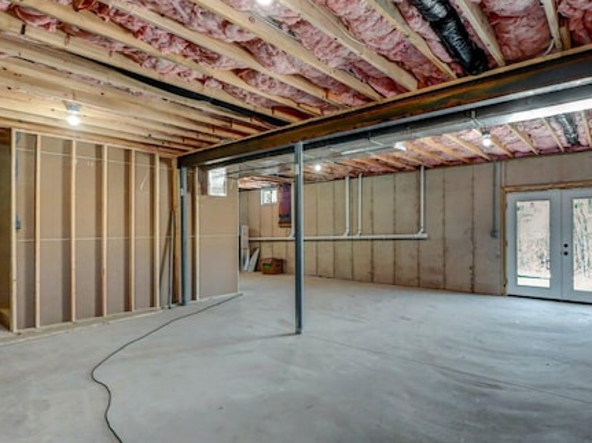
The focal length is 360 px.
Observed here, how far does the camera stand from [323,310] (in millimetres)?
5421

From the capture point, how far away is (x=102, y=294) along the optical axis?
538 centimetres

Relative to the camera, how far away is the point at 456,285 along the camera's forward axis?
22.4 ft

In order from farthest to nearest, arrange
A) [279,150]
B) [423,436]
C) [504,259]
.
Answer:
[504,259]
[279,150]
[423,436]

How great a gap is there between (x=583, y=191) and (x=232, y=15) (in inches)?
234

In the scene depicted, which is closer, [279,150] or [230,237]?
[279,150]

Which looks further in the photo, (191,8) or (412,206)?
(412,206)

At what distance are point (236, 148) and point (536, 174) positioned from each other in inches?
195

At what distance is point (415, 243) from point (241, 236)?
18.0 feet

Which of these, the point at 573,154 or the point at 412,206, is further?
the point at 412,206

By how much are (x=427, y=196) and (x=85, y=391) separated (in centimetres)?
638

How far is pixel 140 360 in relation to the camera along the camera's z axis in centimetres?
356

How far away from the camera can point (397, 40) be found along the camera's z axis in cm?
247

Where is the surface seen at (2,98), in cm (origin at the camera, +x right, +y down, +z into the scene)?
(-276, -117, 369)

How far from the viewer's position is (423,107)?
126 inches

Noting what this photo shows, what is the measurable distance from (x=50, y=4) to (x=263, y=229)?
880cm

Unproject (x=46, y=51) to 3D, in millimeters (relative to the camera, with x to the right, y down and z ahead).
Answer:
(-1792, -1233, 2795)

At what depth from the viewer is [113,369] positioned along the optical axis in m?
3.34

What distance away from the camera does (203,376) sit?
3.09m

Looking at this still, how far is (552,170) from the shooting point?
567 centimetres

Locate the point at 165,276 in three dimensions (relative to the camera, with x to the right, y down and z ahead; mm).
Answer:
(-2099, 900, 6134)

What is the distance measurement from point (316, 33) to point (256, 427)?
257 centimetres

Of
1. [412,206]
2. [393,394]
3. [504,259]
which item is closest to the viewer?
[393,394]
